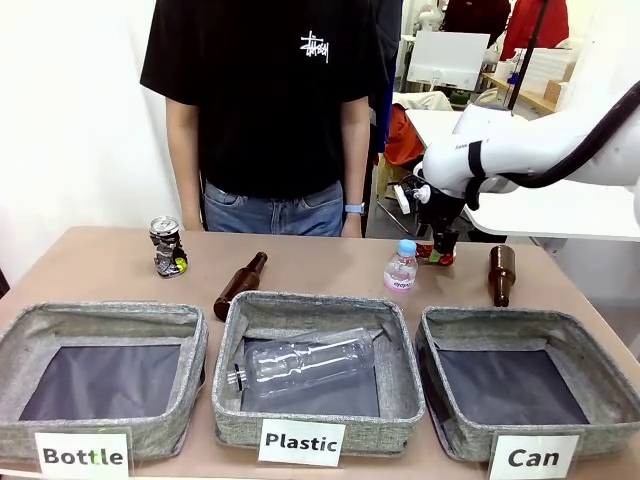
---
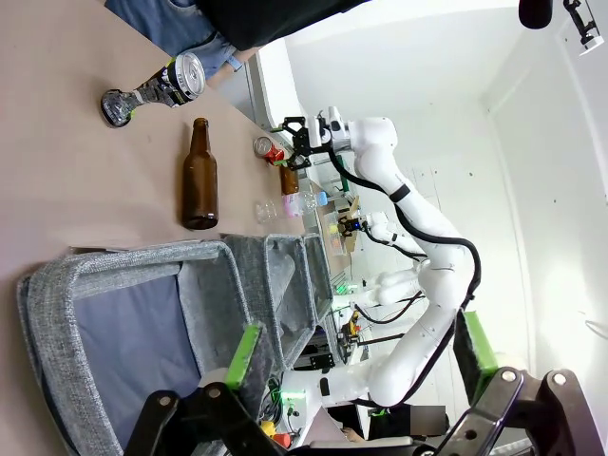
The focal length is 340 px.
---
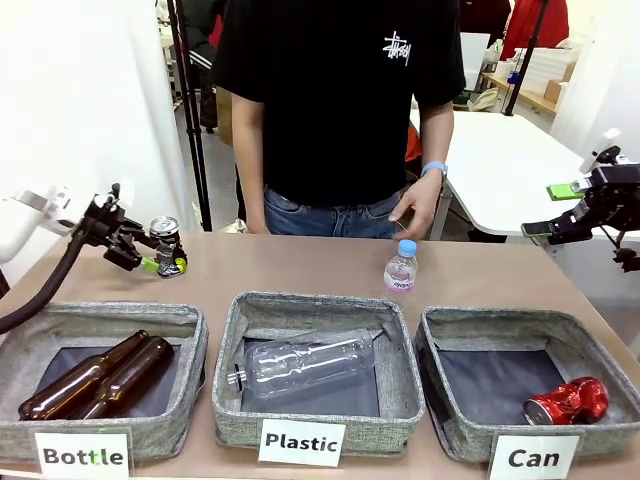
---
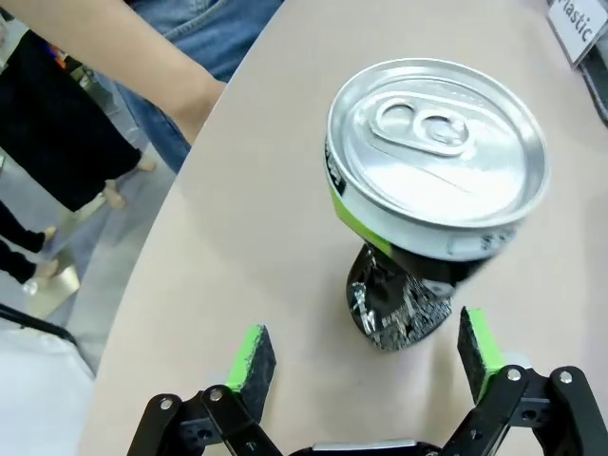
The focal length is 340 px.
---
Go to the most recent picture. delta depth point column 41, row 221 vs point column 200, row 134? 1.2m
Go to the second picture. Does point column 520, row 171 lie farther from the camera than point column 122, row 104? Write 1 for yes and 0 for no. 1
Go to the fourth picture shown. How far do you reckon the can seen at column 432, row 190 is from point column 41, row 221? 2.0m
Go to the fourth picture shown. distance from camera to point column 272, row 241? 0.2m
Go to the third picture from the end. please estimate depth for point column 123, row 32 0.4m
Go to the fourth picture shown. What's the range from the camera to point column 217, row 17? 0.3m
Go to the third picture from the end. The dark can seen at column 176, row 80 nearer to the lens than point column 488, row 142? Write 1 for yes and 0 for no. 1
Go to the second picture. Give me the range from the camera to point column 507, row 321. 3.0m
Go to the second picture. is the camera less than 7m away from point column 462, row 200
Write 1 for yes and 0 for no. 1
